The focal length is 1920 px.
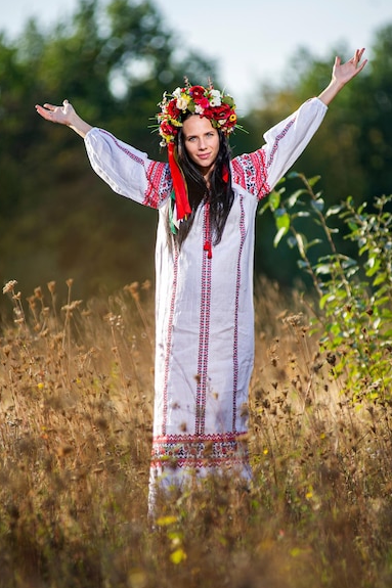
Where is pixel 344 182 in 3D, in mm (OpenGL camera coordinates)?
(4295, 3228, -55696)

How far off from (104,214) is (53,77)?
253 inches

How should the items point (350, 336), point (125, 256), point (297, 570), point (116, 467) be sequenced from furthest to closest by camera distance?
point (125, 256) > point (350, 336) > point (116, 467) > point (297, 570)

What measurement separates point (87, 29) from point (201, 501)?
40.3 metres

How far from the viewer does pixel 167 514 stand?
6981 mm

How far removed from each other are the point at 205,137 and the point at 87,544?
223 cm

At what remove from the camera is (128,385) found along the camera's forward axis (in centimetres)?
951

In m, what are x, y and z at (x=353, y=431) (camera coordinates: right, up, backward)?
(0.61, -0.53, -7.39)

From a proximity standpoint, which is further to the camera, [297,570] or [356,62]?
[356,62]

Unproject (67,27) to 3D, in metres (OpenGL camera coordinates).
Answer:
(-3.12, 6.47, -46.62)

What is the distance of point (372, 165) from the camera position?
191 feet

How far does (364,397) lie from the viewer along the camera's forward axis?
31.3 feet

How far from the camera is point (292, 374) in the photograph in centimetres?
1001

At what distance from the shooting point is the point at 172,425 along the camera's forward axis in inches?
312

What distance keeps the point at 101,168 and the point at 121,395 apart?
396 cm

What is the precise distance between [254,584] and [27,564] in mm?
1474

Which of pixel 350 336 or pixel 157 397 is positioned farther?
pixel 350 336

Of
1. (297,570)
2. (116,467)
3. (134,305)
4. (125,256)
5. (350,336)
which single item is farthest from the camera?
(125,256)

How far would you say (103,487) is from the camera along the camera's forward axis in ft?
25.0

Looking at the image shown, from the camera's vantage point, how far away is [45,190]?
3982cm

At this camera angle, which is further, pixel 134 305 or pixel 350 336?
pixel 134 305

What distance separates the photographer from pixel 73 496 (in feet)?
23.3

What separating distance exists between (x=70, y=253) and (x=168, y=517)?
3191 centimetres
